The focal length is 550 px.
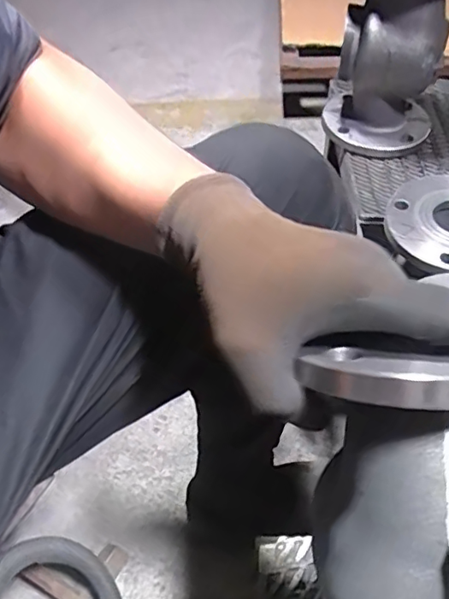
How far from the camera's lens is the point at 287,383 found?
0.26 metres

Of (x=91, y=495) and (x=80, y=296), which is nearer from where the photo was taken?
(x=80, y=296)

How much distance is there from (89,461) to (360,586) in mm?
581

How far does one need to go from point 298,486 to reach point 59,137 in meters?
0.50

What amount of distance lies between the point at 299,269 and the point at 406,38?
631mm

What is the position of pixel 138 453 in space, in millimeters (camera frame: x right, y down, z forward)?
(-120, 220, 790)

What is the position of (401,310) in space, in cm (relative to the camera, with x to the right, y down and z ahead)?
(8.0, 0.5, 24.2)

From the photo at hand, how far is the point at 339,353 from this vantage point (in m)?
0.27

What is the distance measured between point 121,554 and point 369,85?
2.465 feet

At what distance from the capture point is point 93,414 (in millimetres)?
438

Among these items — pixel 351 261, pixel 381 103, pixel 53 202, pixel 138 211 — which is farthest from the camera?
pixel 381 103

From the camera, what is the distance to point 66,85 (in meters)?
0.38

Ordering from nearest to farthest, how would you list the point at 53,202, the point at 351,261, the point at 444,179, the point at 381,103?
1. the point at 351,261
2. the point at 53,202
3. the point at 444,179
4. the point at 381,103

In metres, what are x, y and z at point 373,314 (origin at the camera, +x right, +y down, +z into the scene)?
(0.069, 0.007, 0.249)

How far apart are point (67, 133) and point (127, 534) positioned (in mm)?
542

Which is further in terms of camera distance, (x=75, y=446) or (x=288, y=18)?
(x=288, y=18)

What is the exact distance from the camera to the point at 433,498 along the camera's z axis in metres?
0.26

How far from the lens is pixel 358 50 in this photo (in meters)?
0.80

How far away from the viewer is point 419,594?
266 millimetres

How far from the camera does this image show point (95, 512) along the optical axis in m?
0.75

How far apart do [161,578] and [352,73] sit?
76.1 centimetres

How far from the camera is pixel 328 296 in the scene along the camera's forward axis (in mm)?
253

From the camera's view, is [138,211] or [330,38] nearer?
[138,211]
